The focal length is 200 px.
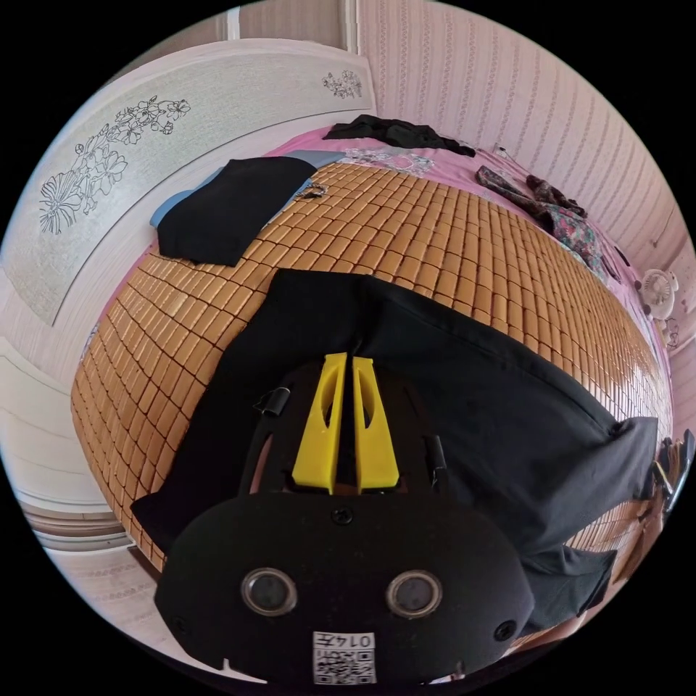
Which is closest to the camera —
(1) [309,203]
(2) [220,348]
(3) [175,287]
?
(2) [220,348]

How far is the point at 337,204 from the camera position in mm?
365

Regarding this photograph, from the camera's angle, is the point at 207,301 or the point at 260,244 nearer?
the point at 207,301

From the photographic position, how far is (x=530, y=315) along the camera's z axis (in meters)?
0.252

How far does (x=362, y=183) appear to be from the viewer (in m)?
0.416

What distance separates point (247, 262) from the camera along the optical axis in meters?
0.297

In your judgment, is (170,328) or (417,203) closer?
(170,328)

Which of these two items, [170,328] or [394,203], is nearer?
[170,328]

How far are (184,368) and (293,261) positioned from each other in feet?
0.751

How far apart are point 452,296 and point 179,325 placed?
1.371ft

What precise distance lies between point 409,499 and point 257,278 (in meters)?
0.326

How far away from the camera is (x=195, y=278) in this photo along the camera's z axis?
0.287 meters

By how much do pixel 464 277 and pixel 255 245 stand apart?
35.9cm

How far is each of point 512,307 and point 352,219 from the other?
324 mm

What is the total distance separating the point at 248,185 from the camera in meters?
0.323

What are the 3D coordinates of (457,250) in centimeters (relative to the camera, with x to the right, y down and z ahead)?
(18.6, -18.4, 30.5)

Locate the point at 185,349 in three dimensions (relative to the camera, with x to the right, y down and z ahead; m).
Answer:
(-0.240, -0.008, 0.237)

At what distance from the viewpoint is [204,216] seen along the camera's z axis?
0.951 ft

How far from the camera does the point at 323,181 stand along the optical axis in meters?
0.417

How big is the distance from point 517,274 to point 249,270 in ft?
1.558

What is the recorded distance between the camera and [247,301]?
10.54 inches

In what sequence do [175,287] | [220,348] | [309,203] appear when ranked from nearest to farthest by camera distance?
[220,348], [175,287], [309,203]

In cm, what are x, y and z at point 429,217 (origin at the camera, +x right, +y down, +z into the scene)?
(16.1, -28.1, 34.8)
